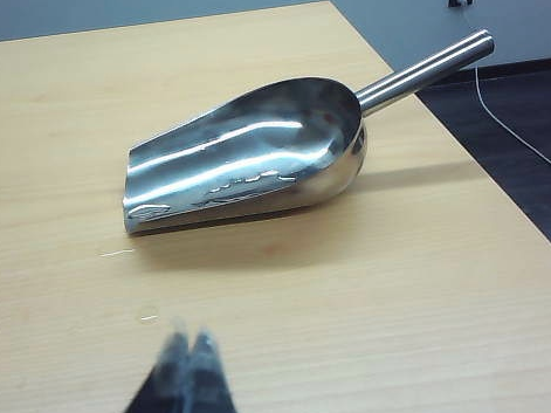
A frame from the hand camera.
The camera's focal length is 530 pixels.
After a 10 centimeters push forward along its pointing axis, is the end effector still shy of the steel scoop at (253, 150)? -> yes
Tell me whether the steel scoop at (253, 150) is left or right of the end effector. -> right
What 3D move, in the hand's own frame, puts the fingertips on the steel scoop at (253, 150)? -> 1.2 centimeters to the right, 11.9 centimeters down, 24.7 centimeters forward
